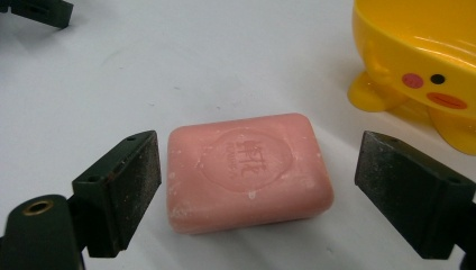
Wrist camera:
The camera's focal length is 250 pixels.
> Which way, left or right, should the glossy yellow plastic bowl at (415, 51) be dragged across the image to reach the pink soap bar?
left
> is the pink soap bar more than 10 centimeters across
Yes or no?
no
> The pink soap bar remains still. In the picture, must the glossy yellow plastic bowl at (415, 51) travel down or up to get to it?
down
